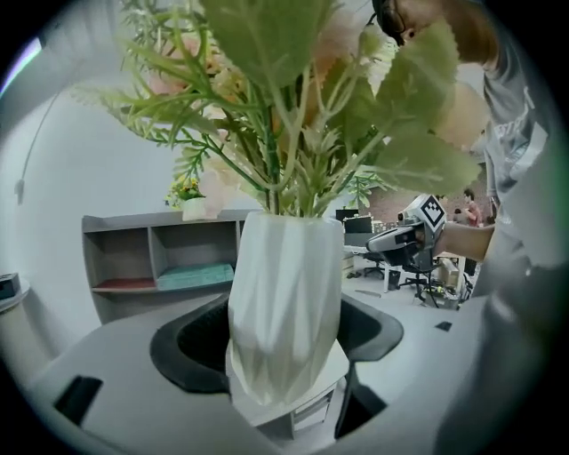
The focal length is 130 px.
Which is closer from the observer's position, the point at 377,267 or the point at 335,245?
the point at 335,245

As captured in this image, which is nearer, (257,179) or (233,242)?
(257,179)

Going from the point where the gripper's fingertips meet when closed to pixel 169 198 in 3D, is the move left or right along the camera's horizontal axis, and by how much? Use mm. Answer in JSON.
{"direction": "left", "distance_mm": 403}

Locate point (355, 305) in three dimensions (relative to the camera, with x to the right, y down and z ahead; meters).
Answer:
(0.048, 0.052, 0.076)

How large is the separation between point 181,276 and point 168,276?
0.157 ft

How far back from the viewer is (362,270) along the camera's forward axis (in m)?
2.811

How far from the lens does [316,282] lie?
7.5 cm

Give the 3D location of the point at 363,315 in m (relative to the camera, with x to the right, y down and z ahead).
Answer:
(0.049, 0.054, 0.067)

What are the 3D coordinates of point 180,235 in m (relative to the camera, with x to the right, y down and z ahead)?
(-0.412, 0.032, 0.455)

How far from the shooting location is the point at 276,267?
7.5cm

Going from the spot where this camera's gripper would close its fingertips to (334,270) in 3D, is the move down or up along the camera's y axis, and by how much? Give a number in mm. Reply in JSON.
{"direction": "up", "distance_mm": 26}

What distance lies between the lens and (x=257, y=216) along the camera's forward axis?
0.272ft

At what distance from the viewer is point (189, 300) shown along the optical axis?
450 mm

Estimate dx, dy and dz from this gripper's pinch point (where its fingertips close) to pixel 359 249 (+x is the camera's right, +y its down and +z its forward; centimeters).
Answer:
(134.0, 32.6, 207.9)

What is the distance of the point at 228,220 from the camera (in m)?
0.447

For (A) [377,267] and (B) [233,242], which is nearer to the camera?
(B) [233,242]

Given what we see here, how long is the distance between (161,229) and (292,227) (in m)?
0.549

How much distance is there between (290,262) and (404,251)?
33.2cm

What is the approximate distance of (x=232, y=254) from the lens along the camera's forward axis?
0.564m

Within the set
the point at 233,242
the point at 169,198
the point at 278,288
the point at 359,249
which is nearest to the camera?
the point at 278,288

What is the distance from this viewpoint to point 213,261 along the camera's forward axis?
51.8cm

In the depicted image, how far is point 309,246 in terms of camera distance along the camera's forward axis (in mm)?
76

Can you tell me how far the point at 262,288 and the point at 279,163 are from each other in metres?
0.080

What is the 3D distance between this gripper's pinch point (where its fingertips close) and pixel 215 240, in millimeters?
512

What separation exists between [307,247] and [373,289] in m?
2.603

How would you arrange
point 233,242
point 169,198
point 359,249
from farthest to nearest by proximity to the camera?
point 359,249 > point 233,242 > point 169,198

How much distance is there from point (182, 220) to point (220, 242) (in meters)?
0.191
